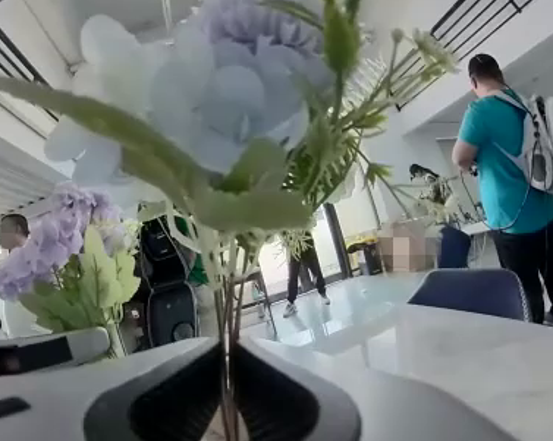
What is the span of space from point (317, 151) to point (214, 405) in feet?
0.412

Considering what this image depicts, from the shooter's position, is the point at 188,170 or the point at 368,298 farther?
the point at 368,298

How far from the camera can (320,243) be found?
372.3 cm

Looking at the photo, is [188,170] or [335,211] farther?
[335,211]

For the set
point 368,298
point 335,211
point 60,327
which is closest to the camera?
point 60,327

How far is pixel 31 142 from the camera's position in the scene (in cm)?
139.5

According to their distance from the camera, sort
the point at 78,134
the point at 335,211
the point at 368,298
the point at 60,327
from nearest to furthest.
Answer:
the point at 78,134 → the point at 60,327 → the point at 368,298 → the point at 335,211

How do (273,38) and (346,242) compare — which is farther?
(346,242)

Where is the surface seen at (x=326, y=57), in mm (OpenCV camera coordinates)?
(24, -69, 85)

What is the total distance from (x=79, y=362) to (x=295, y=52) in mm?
233

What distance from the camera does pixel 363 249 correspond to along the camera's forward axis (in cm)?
361.8

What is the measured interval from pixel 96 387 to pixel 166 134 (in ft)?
0.303

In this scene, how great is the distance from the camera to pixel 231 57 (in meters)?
0.073

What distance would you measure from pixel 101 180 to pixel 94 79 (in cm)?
4.2

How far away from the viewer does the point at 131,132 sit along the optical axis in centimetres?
6.6

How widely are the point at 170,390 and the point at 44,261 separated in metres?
0.156

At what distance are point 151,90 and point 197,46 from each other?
2.5 centimetres

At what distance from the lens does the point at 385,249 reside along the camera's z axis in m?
3.581

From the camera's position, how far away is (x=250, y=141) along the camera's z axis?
0.266 ft

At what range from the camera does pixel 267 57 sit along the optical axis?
78mm

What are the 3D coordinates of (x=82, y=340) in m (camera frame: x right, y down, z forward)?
(-0.141, 0.092, 0.112)

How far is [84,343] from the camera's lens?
113 mm

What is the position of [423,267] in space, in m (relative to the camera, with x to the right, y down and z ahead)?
(2.150, 0.648, 3.025)
